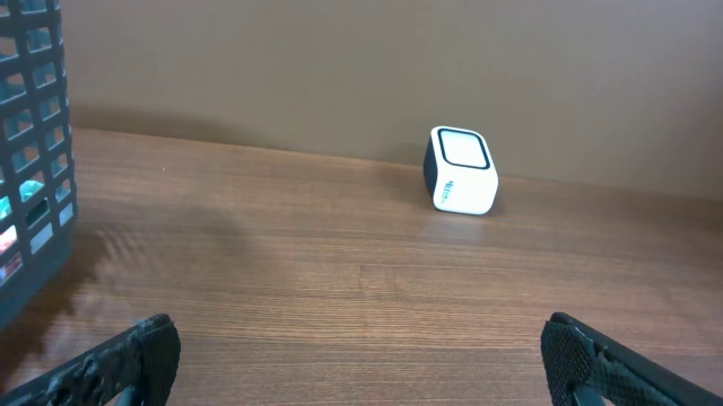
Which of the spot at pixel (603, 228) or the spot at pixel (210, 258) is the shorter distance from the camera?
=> The spot at pixel (210, 258), by the look of it.
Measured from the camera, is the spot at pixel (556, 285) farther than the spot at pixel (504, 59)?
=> nope
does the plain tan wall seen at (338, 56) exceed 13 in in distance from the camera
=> yep
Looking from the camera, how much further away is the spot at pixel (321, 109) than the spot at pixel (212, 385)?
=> I'd say 13.3 in.
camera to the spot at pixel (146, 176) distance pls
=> Approximately 18.5 in.
